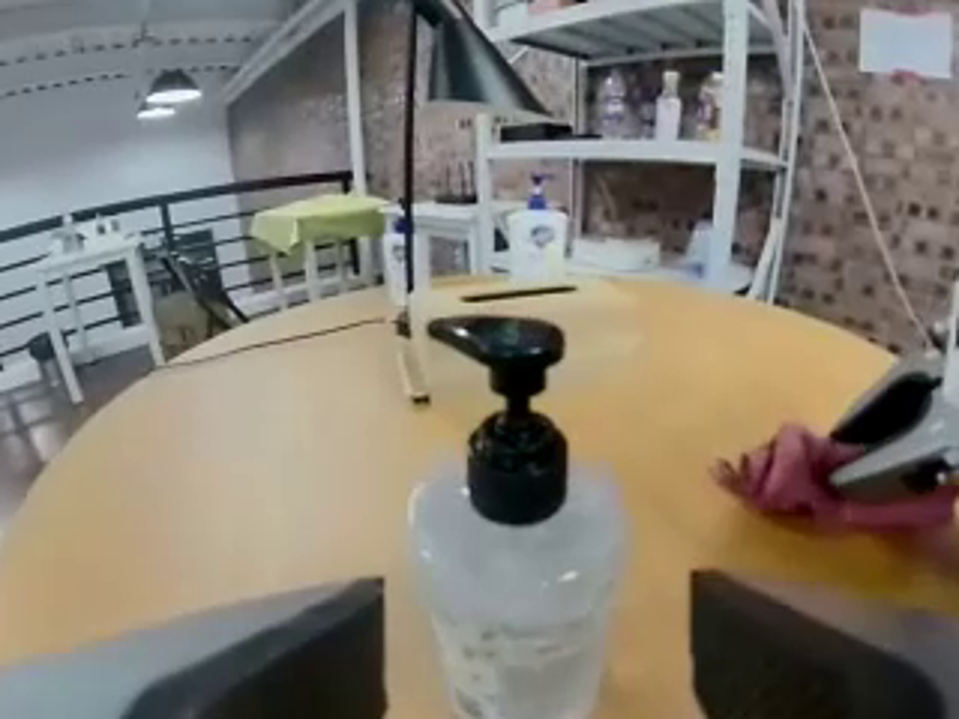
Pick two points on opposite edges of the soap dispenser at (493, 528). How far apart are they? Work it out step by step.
Real span ≈ 6.1 cm
Edge pixels: (412, 528), (624, 528)
Apparent span = 624 − 412 = 212 px
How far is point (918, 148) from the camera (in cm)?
101.7
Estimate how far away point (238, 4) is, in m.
2.985
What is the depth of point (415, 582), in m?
0.223
